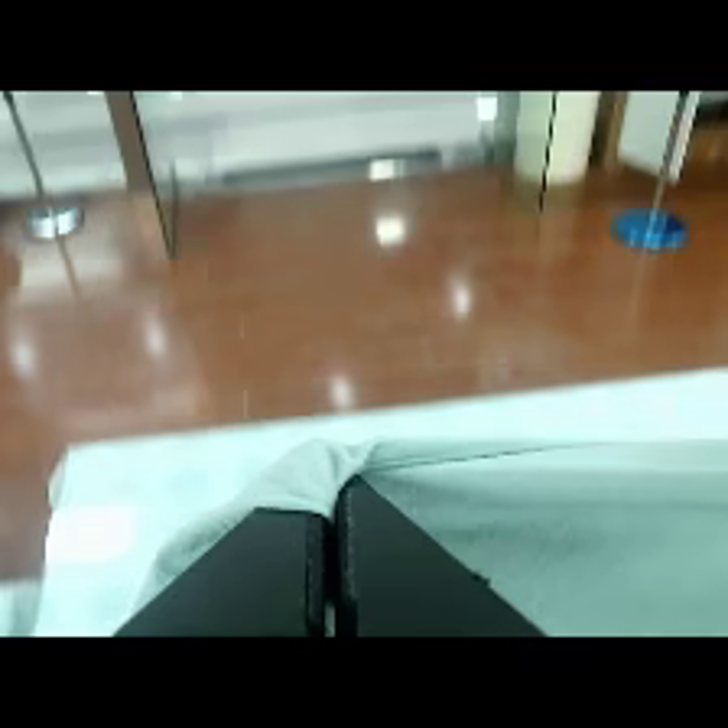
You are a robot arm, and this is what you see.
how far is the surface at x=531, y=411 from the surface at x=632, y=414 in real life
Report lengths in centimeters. 12.0 centimeters
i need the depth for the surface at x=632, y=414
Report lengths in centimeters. 95.3 centimeters
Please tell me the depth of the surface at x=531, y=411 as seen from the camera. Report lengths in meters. 0.968 meters
